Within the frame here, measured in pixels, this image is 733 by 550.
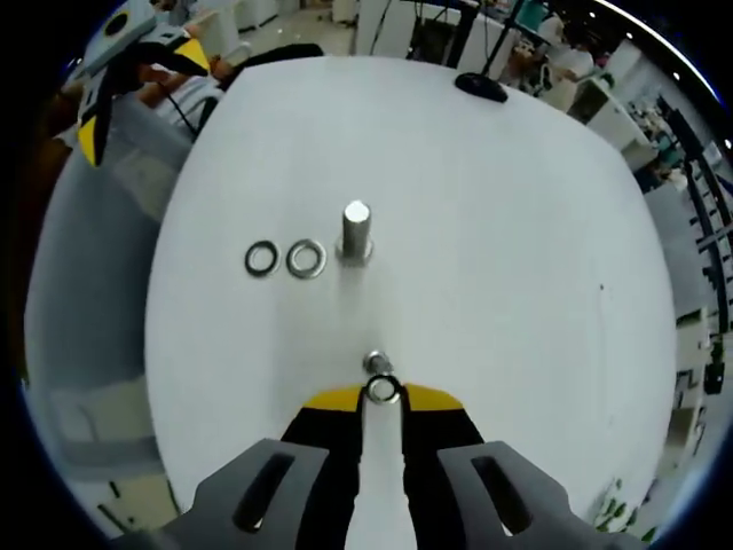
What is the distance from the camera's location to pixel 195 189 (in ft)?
0.700

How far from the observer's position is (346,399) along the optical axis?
3.52 inches

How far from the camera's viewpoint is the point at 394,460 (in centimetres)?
16.7

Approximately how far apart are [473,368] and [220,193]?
31.1cm

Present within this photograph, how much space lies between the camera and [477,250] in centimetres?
22.6

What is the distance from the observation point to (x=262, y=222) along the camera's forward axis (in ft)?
0.690

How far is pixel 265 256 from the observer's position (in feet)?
0.663

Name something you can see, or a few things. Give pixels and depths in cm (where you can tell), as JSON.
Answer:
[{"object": "small bolt", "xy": [377, 362], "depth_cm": 18.5}, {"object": "small washer", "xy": [375, 391]}]

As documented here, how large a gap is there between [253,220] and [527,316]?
0.954 feet

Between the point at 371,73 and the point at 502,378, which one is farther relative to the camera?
the point at 371,73

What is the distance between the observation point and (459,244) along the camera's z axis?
225 mm

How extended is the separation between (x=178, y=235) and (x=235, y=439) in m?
0.215

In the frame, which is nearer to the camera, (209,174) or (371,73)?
(209,174)

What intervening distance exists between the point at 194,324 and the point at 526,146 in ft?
1.634

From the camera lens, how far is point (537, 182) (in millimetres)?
271

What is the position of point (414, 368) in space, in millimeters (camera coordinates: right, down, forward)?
(32, 73, 191)

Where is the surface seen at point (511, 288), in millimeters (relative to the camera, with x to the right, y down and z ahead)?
(138, 8, 220)
